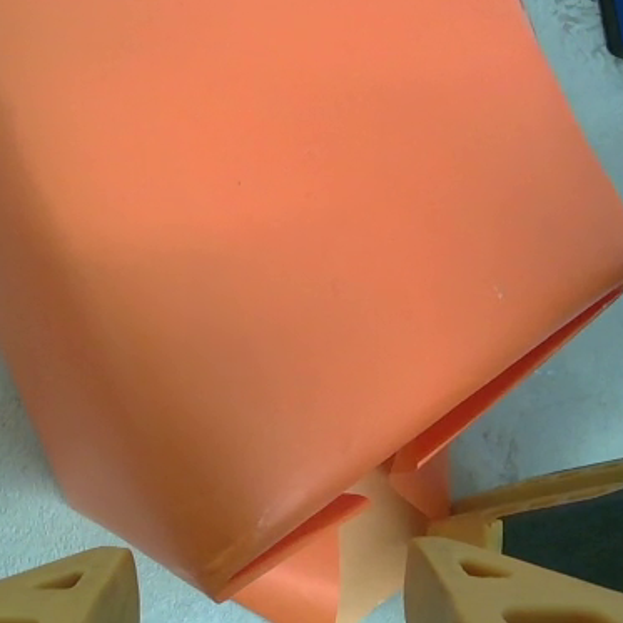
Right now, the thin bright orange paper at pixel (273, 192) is 6.4 centimetres from the gripper tips.
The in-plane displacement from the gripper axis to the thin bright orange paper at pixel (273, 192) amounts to 0.1 centimetres right and 4.2 centimetres up.
